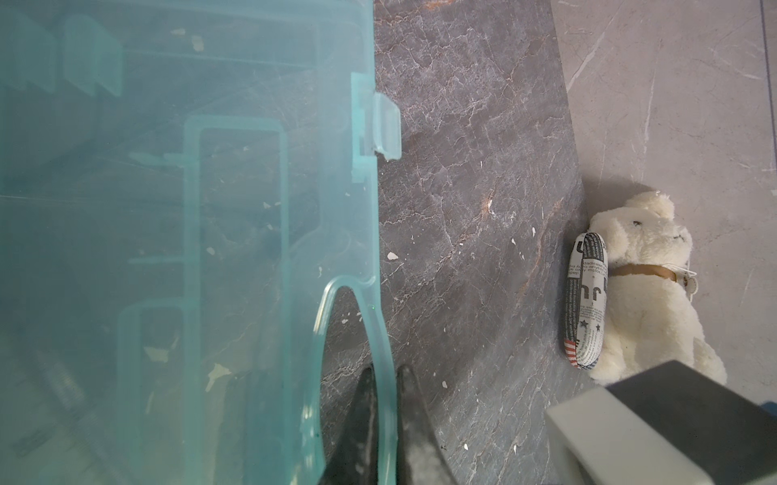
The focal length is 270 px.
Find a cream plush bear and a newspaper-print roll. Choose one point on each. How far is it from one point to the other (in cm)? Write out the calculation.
Cream plush bear: at (654, 332), depth: about 31.9 cm
Newspaper-print roll: at (586, 277), depth: about 32.9 cm
Gap in the image plane: about 9.3 cm
Depth gap = 32.9 - 31.9 = 1.0 cm
Straight-line distance = sqrt(gap in the image plane^2 + depth gap^2) = sqrt(9.3^2 + 1.0^2) = 9.4 cm
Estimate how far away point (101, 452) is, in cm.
10.5
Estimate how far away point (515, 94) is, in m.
0.307
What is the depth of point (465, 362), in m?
0.225
